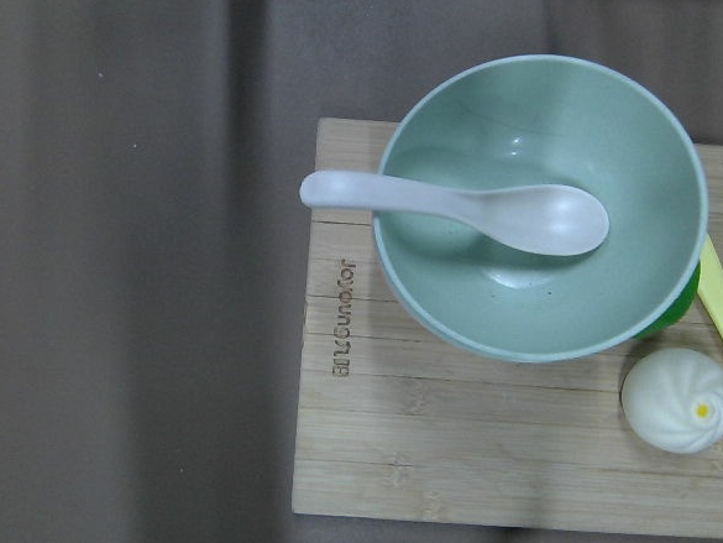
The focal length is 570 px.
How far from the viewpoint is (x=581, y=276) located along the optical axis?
27.1 cm

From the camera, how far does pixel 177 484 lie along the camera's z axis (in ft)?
1.159

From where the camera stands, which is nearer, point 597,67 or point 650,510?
point 597,67

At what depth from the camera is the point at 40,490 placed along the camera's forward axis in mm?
352

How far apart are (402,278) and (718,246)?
22.4 cm

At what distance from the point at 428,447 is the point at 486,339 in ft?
0.417

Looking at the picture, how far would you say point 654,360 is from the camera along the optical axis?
326mm

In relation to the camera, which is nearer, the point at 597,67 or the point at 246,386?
the point at 597,67

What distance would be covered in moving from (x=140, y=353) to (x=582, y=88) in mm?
288

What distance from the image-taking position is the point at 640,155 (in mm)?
255

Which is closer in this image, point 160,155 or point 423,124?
point 423,124

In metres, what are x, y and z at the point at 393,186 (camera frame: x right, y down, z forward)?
(0.014, -0.037, 0.246)

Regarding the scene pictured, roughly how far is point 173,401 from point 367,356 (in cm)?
12.5

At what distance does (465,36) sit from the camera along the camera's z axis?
360 mm

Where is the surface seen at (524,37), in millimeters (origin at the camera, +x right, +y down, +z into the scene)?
(103, -147, 361)

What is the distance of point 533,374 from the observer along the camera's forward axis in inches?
13.43

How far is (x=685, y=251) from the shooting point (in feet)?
0.740

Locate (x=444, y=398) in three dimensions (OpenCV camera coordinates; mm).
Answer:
(49, 76, 340)

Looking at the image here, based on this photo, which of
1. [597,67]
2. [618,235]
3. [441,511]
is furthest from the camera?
[441,511]

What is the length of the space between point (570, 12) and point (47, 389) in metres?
0.404

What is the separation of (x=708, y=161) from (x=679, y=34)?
85 millimetres

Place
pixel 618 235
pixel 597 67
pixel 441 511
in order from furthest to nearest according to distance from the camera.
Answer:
pixel 441 511 → pixel 618 235 → pixel 597 67

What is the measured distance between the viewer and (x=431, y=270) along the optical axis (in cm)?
27.1
